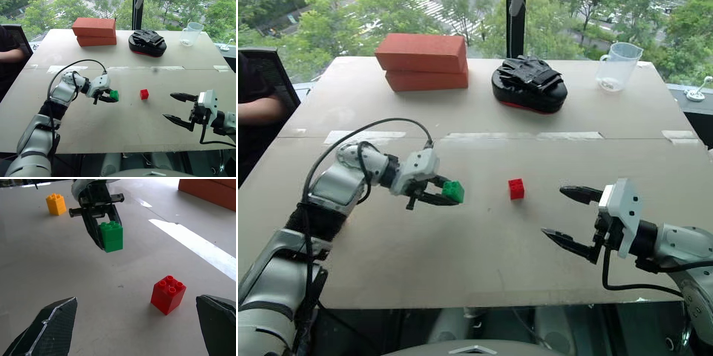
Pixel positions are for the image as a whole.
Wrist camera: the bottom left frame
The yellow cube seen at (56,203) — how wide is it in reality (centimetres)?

4.3 centimeters

